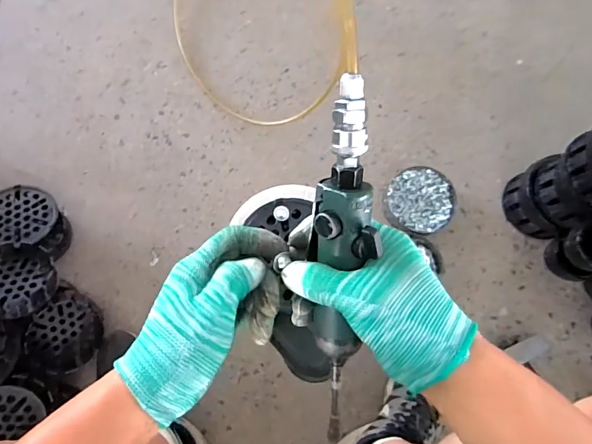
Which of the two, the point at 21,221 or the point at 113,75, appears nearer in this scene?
the point at 21,221

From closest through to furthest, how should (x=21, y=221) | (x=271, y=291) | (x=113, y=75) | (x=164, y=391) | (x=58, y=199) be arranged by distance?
(x=164, y=391) → (x=271, y=291) → (x=21, y=221) → (x=58, y=199) → (x=113, y=75)

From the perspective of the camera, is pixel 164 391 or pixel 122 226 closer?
pixel 164 391

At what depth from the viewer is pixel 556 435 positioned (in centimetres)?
25.8

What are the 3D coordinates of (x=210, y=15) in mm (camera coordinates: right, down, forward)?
(-187, -449, 872)

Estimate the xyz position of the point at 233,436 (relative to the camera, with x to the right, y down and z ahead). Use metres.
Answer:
(-0.111, 0.380, 0.714)

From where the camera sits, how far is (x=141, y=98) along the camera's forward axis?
2.772 feet

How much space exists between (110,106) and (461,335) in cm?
81.8

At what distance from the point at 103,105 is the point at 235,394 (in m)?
0.645

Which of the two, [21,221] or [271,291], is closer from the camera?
[271,291]

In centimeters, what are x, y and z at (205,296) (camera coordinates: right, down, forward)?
(-6.1, 5.0, 27.0)

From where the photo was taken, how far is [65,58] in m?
0.857

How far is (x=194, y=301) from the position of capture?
26.7cm

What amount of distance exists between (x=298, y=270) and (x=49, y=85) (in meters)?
0.878

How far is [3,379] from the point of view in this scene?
1.913 feet

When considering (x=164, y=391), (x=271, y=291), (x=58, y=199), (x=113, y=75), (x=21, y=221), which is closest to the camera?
(x=164, y=391)

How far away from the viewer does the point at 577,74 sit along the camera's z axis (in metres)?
0.912

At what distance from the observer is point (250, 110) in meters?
0.830

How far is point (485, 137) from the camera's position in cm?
93.2

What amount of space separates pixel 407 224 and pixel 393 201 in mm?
52

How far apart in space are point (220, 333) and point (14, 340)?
1.776 ft

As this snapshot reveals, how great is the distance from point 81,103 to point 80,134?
0.253 feet

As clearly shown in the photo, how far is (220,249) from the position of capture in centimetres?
29.9
